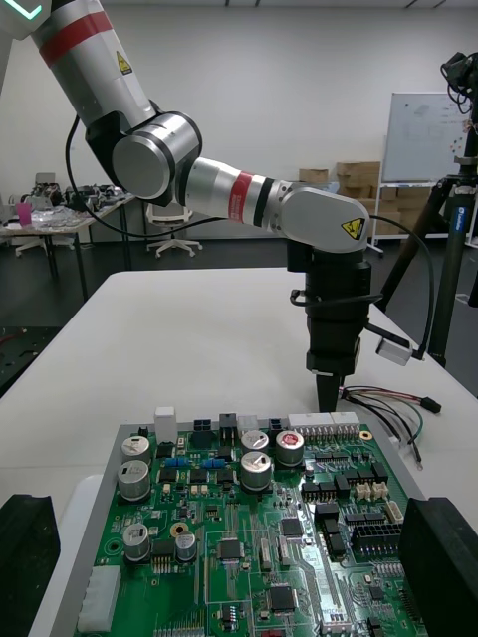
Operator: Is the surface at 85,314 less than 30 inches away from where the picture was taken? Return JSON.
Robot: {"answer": false}
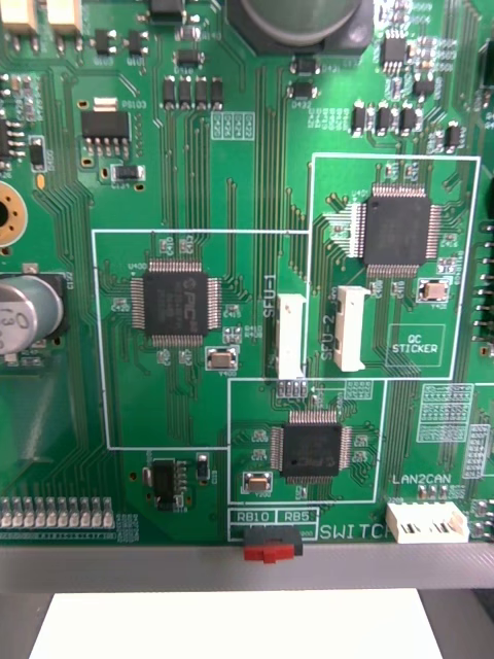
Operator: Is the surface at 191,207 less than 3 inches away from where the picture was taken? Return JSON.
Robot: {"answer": true}
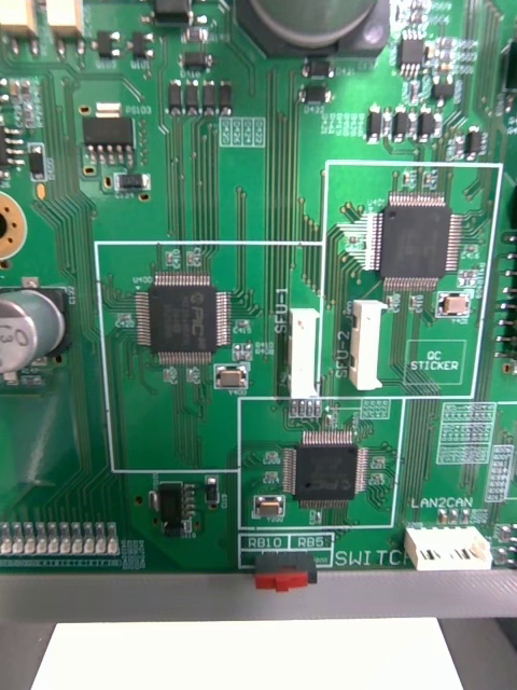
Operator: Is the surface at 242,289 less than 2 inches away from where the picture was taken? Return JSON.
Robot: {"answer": false}
